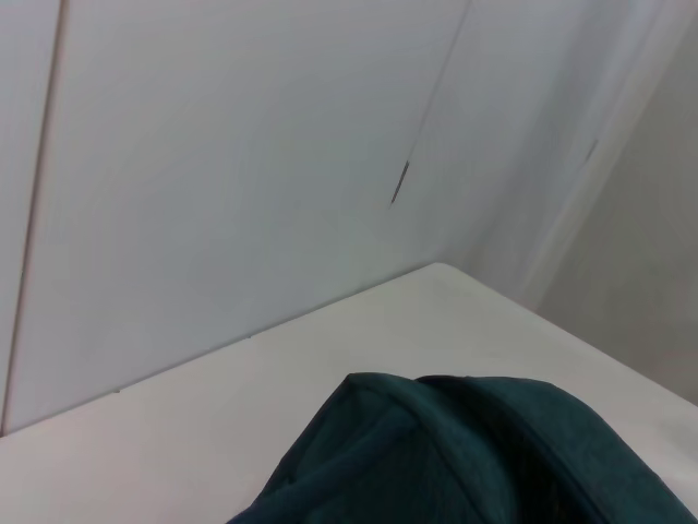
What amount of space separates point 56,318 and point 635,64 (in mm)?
1165

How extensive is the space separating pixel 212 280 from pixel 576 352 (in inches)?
18.49

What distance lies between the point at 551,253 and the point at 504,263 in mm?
398

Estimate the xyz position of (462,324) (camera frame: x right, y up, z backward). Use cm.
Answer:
(13.2, -6.5, -72.7)

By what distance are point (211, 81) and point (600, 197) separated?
1.519m

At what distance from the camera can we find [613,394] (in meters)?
0.699

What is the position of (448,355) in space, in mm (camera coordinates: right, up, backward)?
(106, -89, -659)

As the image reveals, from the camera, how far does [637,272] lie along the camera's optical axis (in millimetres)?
1684

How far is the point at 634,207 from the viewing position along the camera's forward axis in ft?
5.447

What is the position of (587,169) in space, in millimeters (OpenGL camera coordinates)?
(497, 194, -1354)

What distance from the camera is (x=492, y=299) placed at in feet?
2.654

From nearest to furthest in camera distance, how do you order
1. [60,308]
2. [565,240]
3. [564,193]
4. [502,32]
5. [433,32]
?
[60,308] → [433,32] → [502,32] → [564,193] → [565,240]

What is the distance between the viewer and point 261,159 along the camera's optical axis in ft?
1.461

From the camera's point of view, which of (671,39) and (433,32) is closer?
(433,32)

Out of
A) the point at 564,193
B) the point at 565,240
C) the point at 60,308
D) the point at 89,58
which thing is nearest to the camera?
the point at 89,58

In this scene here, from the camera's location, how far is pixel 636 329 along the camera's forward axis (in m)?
1.714

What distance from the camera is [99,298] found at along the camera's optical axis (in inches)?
15.39

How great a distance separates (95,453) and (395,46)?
355 mm

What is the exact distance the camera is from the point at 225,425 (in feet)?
1.523

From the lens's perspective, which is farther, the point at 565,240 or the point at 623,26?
the point at 565,240

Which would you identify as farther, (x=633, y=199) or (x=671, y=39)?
(x=633, y=199)

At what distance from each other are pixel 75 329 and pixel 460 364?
1.254ft

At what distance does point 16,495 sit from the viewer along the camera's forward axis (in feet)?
1.186
